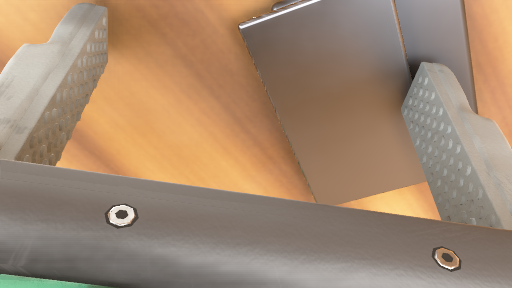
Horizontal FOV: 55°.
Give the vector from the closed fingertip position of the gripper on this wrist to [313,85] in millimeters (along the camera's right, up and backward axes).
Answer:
(17, -8, -4)

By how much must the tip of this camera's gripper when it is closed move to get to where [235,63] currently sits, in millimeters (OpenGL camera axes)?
(-10, 1, -9)

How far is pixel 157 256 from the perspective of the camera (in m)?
0.068

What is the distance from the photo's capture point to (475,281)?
75 mm

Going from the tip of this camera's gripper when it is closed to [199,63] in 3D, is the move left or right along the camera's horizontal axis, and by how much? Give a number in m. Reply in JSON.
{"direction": "left", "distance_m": 0.022}

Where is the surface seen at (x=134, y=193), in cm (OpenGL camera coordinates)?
(-1.9, -0.8, -7.6)

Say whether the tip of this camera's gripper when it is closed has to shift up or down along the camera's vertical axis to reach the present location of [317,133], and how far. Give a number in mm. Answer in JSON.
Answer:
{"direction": "down", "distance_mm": 24}

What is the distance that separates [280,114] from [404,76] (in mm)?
44

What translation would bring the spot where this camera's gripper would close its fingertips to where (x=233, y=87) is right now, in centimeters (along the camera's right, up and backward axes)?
(-1.1, -0.7, -1.6)

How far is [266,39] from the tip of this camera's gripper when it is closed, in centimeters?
0.9

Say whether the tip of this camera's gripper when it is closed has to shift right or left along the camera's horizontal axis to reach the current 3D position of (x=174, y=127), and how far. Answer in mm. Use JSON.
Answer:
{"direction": "left", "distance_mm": 34}

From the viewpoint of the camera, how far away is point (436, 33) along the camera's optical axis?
0.522 feet

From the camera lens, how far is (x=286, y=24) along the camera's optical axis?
15.3 centimetres

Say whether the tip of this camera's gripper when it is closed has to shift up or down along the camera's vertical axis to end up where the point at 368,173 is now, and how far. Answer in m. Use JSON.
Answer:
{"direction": "down", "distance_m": 0.039}

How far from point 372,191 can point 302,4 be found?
8.6 centimetres

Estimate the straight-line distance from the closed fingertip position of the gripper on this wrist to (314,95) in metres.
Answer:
0.022

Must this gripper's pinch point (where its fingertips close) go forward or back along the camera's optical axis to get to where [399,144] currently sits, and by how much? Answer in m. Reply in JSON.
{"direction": "forward", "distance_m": 0.021}

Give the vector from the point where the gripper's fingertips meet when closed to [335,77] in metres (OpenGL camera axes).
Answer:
(0.024, -0.005, -0.002)

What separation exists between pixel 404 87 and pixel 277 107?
4.4 cm

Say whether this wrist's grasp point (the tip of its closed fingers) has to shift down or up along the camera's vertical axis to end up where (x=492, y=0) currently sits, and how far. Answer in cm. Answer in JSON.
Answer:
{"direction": "up", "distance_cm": 1.9}
